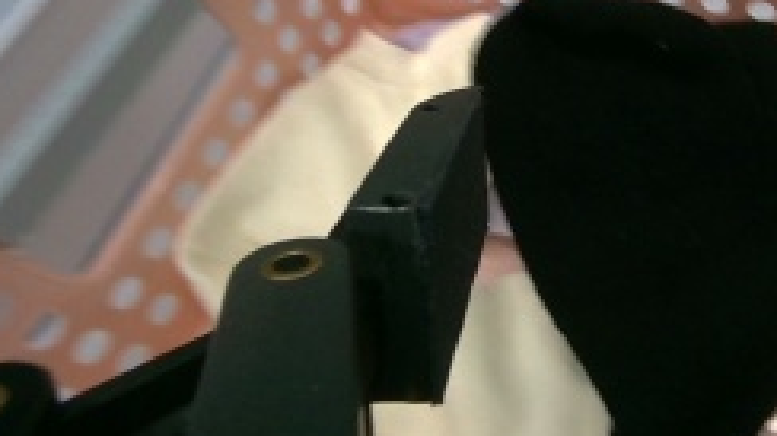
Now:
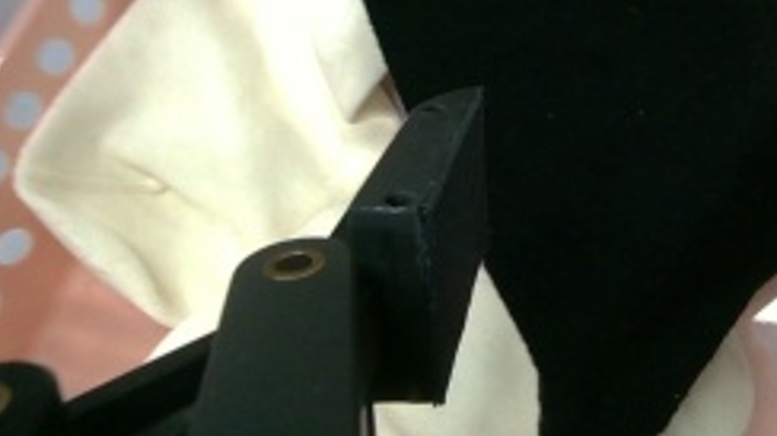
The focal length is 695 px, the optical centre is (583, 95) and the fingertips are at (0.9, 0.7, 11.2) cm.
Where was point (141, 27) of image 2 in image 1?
[279, 130]
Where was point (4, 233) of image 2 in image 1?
[161, 297]
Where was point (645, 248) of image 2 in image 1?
[699, 357]
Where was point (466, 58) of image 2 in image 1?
[558, 183]
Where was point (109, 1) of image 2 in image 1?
[257, 107]
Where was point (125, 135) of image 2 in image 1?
[259, 220]
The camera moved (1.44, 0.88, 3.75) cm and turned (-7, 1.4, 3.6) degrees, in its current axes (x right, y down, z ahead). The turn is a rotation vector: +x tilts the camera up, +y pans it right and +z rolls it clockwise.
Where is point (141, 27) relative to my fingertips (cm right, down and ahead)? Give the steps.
Same point in image 1: (279, 130)
Lens distortion: small
Without the rotation = (279, 130) rotated by (7, -1.4, -3.6) degrees = (259, 65)
Shift in x = 259 - 141 = 118 px
Pixels from centre = 259 - 583 = -324 px
Depth = (focal length * move right - pixels from centre * move ahead) / shift = (695 * 1.44 - (-324) * 3.75) / 118 = (1000.8 - (-1215)) / 118 = 2215.8 / 118 = 18.8 cm
Right of the camera: about -12.1 cm
Down from the camera: about -1.9 cm
Offset = (right, down, depth) - fingertips = (-12.1, -1.9, 18.8) - (0.9, 0.7, 11.2) = (-13.0, -2.6, 7.6) cm
Between the fingers? no
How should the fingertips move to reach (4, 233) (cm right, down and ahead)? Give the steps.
Same point in image 1: (161, 297)
Lens distortion: small
Without the rotation = (161, 297) rotated by (7, -1.4, -3.6) degrees = (161, 236)
Shift in x = 161 - 4 = 157 px
Pixels from centre = 161 - 583 = -422 px
Depth = (focal length * move right - pixels from centre * move ahead) / shift = (695 * 1.44 - (-422) * 3.75) / 157 = (1000.8 - (-1582.5)) / 157 = 2583.3 / 157 = 16.5 cm
Right of the camera = (x - centre x) * depth / focal length = (4 - 583) * 16.5 / 695 = -13.7 cm
Down from the camera = (y - centre y) * depth / focal length = (233 - 95) * 16.5 / 695 = 3.3 cm
Offset = (right, down, depth) - fingertips = (-13.7, 3.3, 16.5) - (0.9, 0.7, 11.2) = (-14.6, 2.6, 5.3) cm
Between the fingers? no
